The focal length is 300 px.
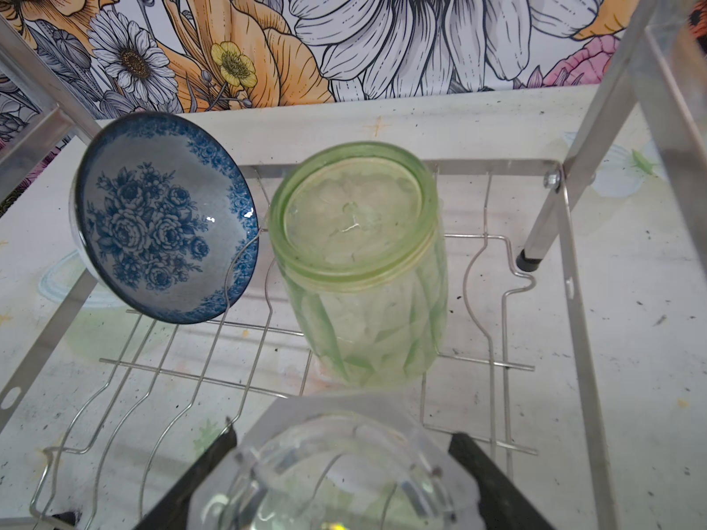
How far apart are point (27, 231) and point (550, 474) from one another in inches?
24.05

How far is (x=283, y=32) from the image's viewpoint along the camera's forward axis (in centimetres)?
38.1

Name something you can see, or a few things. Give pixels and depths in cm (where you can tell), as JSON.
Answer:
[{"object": "blue-and-white bowl", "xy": [162, 220], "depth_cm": 21.2}, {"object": "green tumbler", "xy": [364, 266], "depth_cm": 9.3}, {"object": "clear glass", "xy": [341, 477]}]

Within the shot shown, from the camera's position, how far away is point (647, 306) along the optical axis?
21.2cm

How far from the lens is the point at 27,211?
1.341 feet

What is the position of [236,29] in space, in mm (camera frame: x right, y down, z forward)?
(-152, -282, 391)

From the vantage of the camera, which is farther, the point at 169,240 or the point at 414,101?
the point at 414,101

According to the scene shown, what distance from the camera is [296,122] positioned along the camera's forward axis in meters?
0.401

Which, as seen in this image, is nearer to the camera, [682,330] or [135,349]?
[682,330]

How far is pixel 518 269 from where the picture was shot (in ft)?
0.792

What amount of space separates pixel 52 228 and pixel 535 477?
0.567 m

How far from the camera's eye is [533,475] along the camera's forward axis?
0.172m

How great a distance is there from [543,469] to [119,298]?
250 millimetres

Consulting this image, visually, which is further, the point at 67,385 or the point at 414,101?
the point at 414,101

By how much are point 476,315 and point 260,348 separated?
172 mm

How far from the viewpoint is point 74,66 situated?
1.577 feet

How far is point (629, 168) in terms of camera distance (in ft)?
0.901

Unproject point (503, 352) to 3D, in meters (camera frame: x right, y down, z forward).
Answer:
(0.105, 0.058, 0.210)
